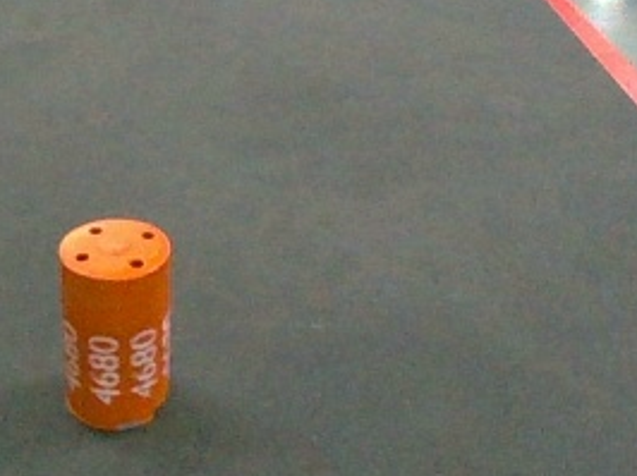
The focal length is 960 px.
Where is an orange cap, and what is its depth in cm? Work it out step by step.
Pixel: (120, 321)
Edges: (116, 218), (116, 431)
Apparent size = 431 − 218 = 213 px
Physical size ≈ 8.6 cm
Distance from the camera = focal length × physical size ÷ apparent size = 960 × 8.6 ÷ 213 = 38.8 cm
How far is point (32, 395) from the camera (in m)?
0.405
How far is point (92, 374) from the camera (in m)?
0.379
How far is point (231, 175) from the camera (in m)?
0.584
